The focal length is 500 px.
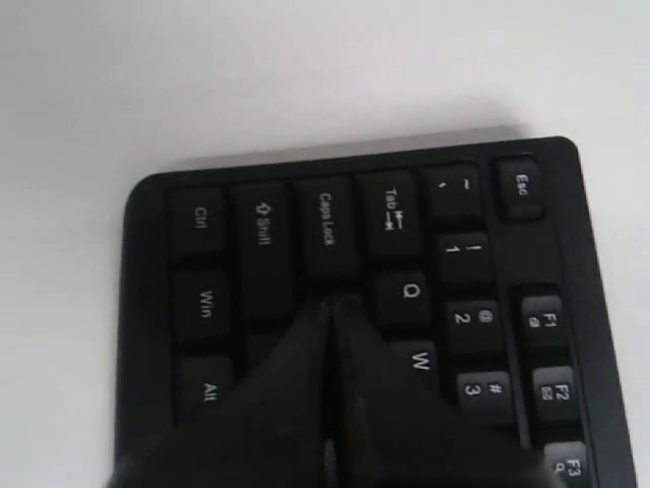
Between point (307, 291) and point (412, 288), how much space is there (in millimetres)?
29

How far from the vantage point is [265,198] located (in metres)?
0.145

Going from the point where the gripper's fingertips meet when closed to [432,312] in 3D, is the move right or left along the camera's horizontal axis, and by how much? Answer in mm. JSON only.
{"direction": "right", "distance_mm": 28}

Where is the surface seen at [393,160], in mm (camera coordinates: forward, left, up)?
(149, -21, 19)

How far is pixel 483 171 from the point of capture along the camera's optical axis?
0.479ft

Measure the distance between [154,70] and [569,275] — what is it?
0.145 meters

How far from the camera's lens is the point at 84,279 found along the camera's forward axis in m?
0.158

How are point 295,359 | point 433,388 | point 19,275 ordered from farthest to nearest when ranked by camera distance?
1. point 19,275
2. point 433,388
3. point 295,359

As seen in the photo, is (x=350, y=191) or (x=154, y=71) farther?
(x=154, y=71)

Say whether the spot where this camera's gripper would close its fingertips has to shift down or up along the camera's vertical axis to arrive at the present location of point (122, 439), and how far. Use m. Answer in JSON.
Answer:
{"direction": "down", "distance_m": 0.027}

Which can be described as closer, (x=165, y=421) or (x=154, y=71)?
(x=165, y=421)

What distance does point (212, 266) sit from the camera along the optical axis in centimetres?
14.3

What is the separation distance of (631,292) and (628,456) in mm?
48

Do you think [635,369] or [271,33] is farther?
[271,33]

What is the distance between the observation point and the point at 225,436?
0.200 ft

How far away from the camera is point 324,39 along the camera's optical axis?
0.562 ft

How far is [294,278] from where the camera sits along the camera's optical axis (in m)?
0.141

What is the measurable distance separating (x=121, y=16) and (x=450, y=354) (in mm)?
153

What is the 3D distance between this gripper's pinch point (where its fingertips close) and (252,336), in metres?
0.029

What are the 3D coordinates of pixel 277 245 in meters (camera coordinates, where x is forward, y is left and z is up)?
(0.143, 0.013, -0.007)

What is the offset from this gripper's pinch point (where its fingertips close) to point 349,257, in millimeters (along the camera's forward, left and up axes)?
(21, -6, 24)

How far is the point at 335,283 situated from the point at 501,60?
9.5cm

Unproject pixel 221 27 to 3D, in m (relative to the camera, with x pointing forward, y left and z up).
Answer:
(0.172, 0.035, 0.067)

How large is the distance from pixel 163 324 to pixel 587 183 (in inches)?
5.40

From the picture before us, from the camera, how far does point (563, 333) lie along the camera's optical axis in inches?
5.35

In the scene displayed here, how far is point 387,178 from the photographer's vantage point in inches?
5.72

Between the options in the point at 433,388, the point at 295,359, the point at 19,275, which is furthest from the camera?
the point at 19,275
